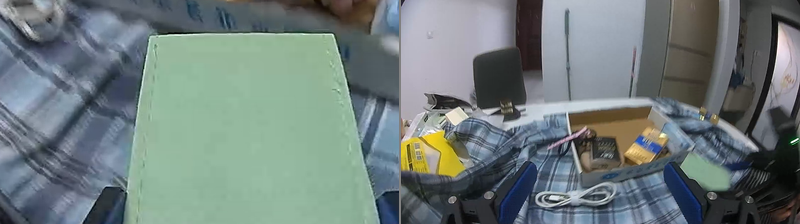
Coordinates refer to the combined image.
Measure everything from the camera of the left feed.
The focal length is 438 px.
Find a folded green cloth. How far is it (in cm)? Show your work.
Location: (249, 163)
Endpoints: (129, 167), (365, 167)
Apparent size = 365 - 129 = 236 px
Actual size ≈ 6.8 cm
Depth = focal length · actual size / apparent size = 438 · 6.8 / 236 = 12.6 cm
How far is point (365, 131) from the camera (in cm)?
19.7
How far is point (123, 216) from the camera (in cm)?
10.8
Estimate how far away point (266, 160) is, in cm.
12.5
